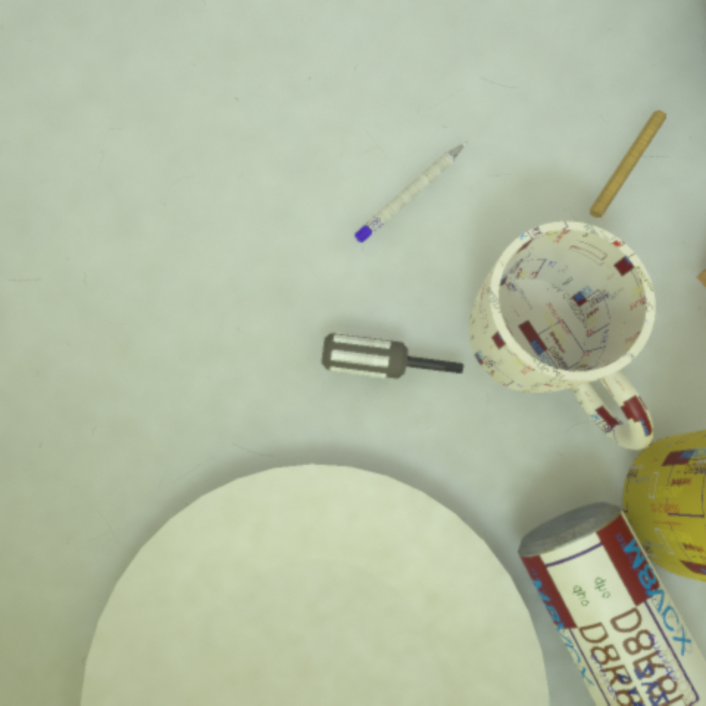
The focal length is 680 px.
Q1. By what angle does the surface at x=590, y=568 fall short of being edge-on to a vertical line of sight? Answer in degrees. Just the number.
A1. 75

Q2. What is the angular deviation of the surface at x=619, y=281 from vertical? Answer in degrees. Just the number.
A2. 1

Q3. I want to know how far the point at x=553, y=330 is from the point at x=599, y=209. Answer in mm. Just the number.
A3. 75

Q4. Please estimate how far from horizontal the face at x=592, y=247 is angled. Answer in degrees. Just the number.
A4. 89

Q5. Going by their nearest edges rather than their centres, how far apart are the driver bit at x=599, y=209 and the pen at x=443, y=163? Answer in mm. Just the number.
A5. 80

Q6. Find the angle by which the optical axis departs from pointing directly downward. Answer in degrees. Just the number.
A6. 12

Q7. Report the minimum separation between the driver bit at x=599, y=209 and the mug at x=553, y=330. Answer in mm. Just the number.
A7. 44

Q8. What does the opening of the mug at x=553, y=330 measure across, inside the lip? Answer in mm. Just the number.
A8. 68

